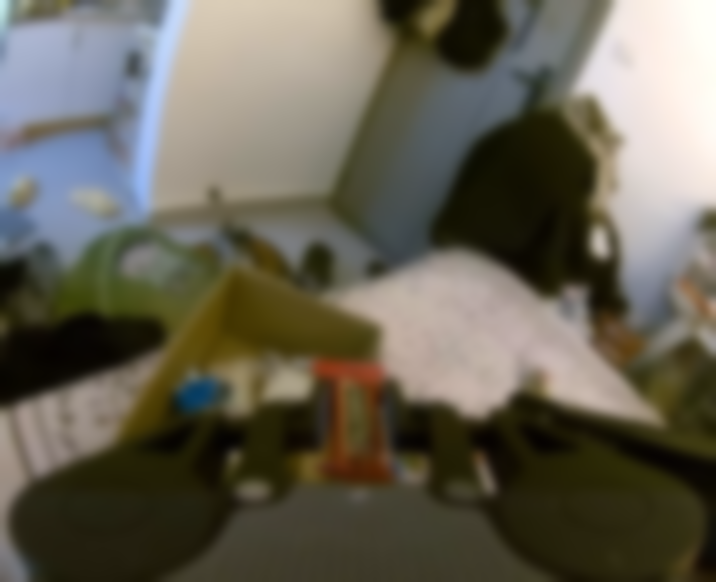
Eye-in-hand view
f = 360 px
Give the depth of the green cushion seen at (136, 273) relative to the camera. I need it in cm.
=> 92.8 centimeters.
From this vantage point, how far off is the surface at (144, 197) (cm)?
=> 108.8 centimeters.
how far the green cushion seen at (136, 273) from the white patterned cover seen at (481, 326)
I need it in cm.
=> 95.3 centimeters.
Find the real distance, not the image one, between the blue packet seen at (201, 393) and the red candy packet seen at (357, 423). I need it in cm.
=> 16.7 centimeters.
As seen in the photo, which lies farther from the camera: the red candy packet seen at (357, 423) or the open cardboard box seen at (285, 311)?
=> The open cardboard box.
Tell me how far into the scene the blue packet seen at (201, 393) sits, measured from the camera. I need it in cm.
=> 23.7 centimeters.
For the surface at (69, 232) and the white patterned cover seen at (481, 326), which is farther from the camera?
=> The surface at (69, 232).
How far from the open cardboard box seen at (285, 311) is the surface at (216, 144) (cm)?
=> 103.9 centimeters.
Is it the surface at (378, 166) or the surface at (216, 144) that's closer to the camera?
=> The surface at (216, 144).
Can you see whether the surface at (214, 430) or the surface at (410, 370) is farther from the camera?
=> The surface at (410, 370).
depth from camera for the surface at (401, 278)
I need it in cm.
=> 55.4 centimeters.
